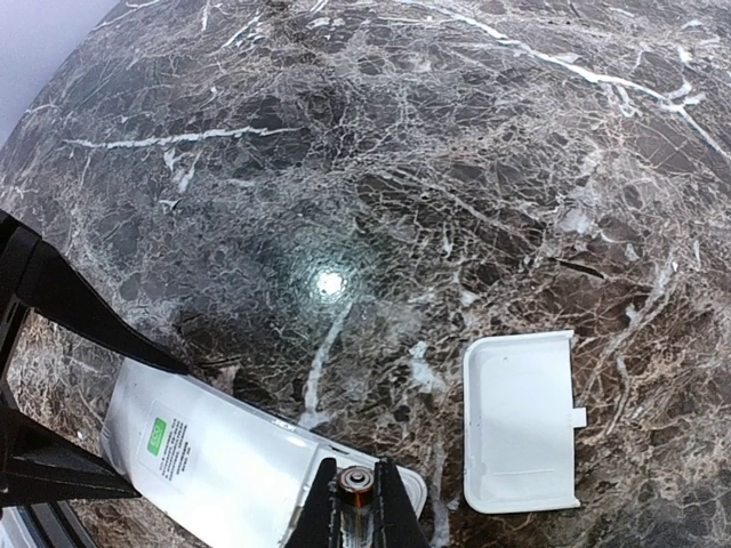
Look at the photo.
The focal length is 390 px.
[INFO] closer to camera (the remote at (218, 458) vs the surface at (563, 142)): the remote at (218, 458)
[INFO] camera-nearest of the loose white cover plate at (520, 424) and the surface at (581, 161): the loose white cover plate at (520, 424)
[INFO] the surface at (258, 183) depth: 7.1 in
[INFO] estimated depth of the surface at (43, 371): 7.5 in
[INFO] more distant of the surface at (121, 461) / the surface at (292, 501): the surface at (121, 461)
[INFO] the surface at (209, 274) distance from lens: 6.7 in
